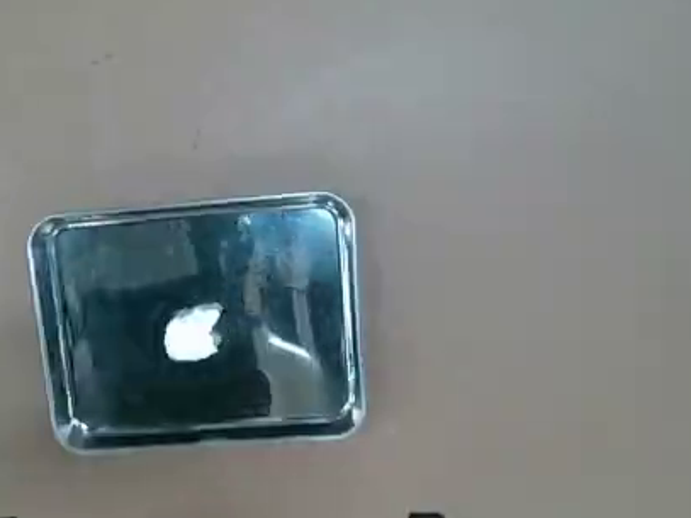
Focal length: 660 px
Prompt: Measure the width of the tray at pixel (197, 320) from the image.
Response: Somewhere near 10.6 in.

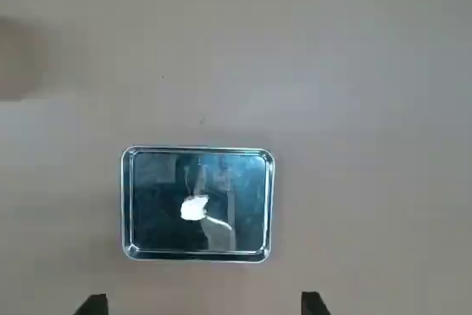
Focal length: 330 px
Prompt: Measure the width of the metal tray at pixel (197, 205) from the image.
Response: Somewhere near 10.5 in.

